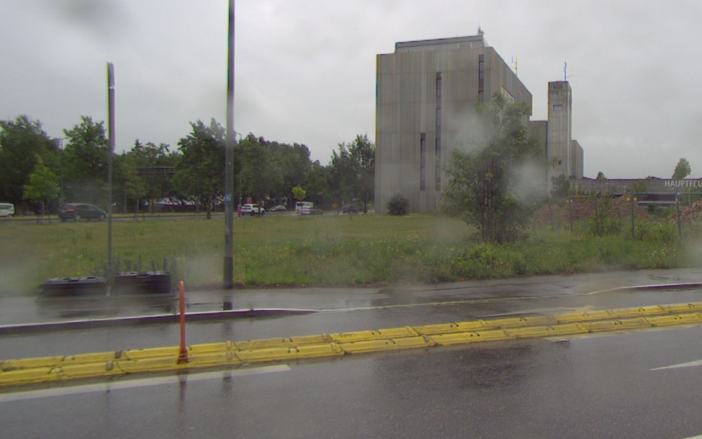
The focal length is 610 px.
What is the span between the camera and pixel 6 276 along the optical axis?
1148cm

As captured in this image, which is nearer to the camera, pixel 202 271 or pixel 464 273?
pixel 202 271

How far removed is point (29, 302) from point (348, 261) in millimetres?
5945

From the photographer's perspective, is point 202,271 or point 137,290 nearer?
point 137,290

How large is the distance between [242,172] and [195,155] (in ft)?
26.2

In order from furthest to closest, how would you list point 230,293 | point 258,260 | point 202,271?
1. point 258,260
2. point 202,271
3. point 230,293

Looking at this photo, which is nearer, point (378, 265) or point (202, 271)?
point (202, 271)

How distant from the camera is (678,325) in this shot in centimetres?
814

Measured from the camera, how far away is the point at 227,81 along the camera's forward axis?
1098 cm

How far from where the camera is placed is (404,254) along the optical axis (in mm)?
14093

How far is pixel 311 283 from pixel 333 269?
2.56ft

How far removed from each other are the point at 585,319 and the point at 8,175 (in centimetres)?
9355

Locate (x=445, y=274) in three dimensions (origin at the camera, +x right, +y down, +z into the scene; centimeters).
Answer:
(197, 111, 1251)

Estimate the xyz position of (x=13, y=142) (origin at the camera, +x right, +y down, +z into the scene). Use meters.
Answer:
(-38.40, -8.68, 77.34)

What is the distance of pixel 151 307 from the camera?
1026 cm

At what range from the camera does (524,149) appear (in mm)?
20323

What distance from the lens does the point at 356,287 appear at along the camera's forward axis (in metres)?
11.5

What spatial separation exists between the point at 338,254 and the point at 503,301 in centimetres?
457

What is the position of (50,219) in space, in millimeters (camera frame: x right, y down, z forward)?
(-19312, -46, 43493)

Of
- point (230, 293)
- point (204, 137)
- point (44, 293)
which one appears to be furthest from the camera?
point (204, 137)

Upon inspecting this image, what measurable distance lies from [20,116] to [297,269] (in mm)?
77613

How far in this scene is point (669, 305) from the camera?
850 centimetres

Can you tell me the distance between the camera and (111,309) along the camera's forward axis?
33.1ft
